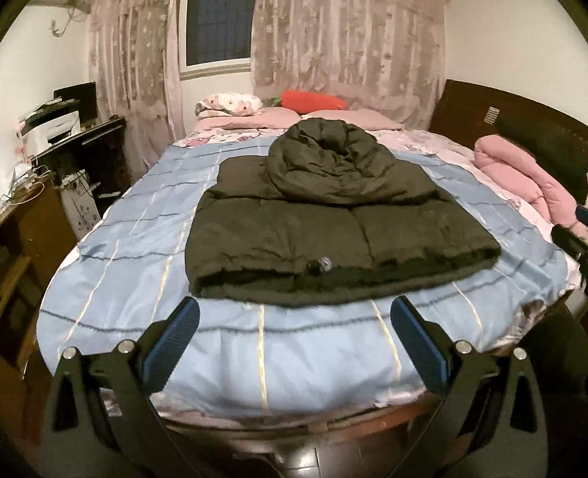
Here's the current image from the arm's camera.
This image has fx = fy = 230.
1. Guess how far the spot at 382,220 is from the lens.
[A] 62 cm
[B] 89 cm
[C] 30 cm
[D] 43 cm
D
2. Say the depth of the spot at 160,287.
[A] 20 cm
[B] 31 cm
B
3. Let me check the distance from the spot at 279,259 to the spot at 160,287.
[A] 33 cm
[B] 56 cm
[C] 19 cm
C
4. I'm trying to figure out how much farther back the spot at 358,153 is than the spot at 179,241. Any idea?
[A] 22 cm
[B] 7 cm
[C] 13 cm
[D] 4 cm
C
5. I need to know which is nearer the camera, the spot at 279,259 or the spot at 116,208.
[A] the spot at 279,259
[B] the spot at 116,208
A
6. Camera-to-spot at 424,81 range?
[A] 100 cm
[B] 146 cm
B
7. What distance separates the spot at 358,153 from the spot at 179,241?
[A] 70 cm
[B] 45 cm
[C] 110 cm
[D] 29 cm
B
